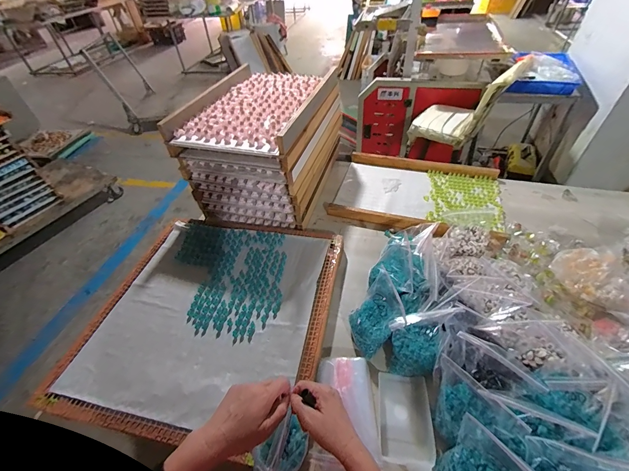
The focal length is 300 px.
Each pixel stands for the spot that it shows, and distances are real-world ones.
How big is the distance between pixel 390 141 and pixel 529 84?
2.709ft

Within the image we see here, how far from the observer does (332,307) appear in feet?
2.655

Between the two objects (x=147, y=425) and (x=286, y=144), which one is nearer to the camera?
(x=147, y=425)

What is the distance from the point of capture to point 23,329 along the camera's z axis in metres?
1.460

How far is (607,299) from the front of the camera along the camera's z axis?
729 millimetres

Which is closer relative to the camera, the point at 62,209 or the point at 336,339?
the point at 336,339

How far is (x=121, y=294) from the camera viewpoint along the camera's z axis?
80.2 cm

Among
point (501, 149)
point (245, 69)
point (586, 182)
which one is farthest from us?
point (501, 149)

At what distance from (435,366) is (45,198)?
2246 millimetres

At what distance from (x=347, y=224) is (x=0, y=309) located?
1820mm

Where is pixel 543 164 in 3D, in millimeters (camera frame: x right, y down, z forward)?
(1414, -441, 1827)

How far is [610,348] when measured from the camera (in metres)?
0.649

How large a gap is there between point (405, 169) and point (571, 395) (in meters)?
0.920

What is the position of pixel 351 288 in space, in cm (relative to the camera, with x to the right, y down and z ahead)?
(10.7, 15.6, 86.3)

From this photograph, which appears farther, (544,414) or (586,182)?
(586,182)

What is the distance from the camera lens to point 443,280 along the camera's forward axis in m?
0.739

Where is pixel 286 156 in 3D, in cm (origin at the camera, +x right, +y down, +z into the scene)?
(-7.5, -21.5, 80.5)

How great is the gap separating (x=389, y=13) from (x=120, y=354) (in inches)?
82.18

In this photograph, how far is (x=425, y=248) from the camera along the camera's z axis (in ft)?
2.454

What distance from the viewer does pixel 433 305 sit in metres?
0.678

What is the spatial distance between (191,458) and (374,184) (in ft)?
3.350

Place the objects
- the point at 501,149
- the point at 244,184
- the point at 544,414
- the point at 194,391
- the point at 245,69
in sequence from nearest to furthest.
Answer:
the point at 544,414 → the point at 194,391 → the point at 244,184 → the point at 245,69 → the point at 501,149

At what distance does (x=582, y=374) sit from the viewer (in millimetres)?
558
